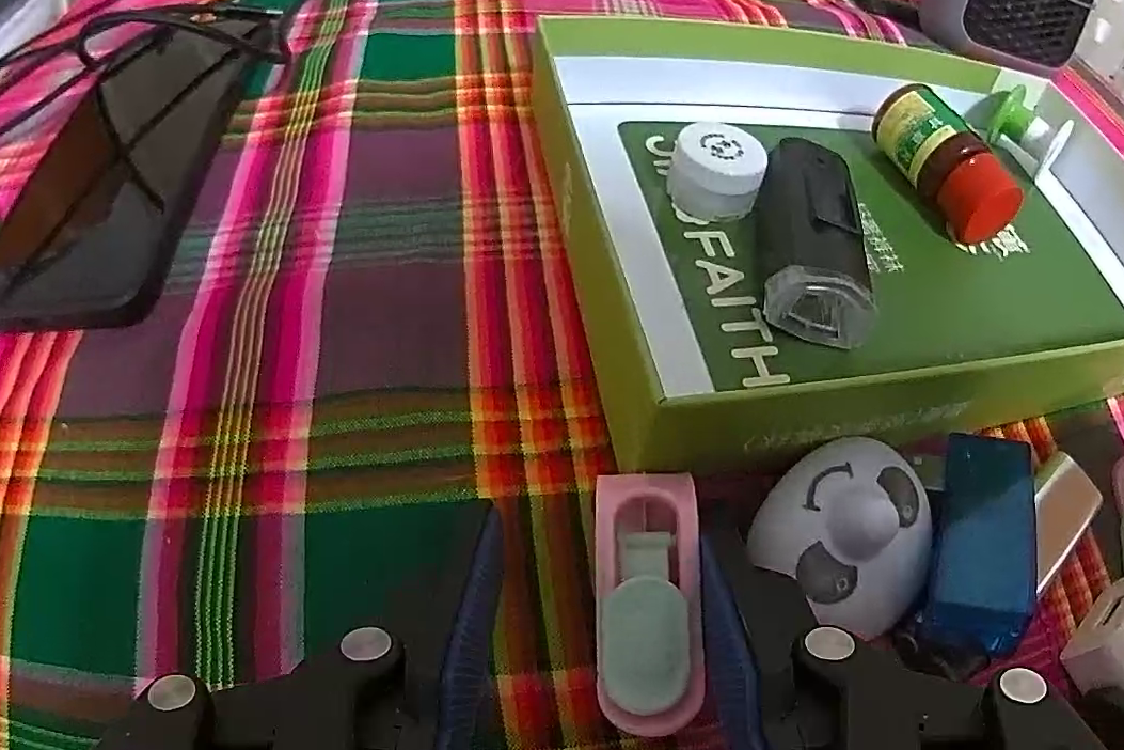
Edge to edge, the white round gadget at [717, 165] spans 2.6 centimetres.
A string stretched from the black phone at [83, 252] to the white round gadget at [717, 165] would measure 18.5 centimetres.
The white round gadget at [717, 165] lies at roughly 17.3 centimetres from the camera.
